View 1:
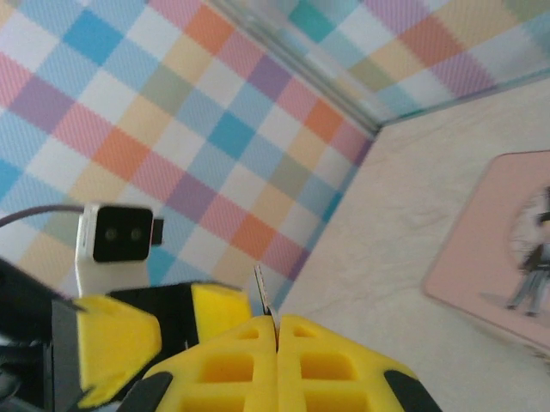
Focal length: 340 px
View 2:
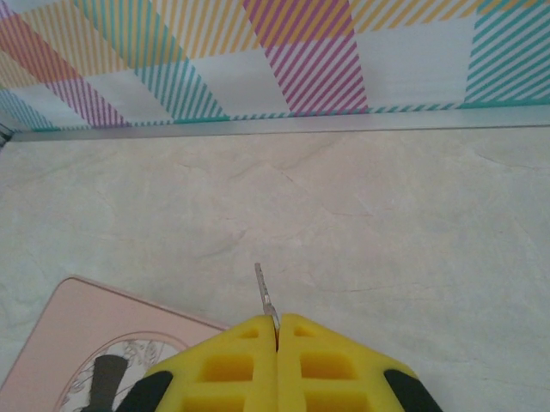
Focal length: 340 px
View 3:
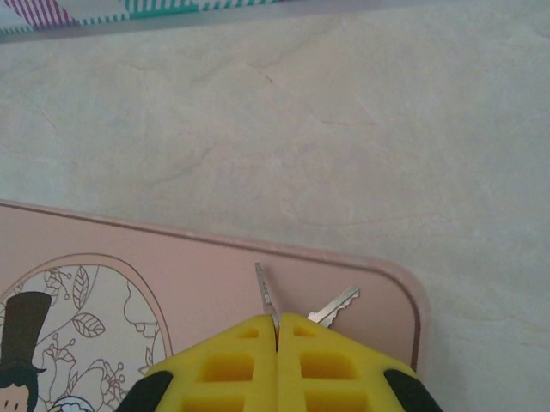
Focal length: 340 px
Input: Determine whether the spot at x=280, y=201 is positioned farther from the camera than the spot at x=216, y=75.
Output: No.
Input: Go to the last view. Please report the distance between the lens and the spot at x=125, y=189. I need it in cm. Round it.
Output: About 27 centimeters.
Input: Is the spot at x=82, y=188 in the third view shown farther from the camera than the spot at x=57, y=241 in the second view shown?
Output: No.
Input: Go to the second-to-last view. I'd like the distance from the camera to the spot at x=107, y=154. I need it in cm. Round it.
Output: About 47 centimeters.
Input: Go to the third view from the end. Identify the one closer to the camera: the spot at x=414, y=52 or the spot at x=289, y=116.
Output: The spot at x=414, y=52.
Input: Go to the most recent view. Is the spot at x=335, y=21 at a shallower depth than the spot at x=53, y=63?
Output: Yes.
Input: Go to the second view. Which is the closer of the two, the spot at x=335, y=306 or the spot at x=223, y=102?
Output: The spot at x=335, y=306.
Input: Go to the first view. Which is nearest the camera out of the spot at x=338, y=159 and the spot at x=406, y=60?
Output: The spot at x=406, y=60.
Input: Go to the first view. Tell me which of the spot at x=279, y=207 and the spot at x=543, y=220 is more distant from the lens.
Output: The spot at x=279, y=207.
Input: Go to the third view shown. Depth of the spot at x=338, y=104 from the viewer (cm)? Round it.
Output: About 22 centimeters.
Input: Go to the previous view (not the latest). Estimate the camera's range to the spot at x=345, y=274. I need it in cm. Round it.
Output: About 27 centimeters.
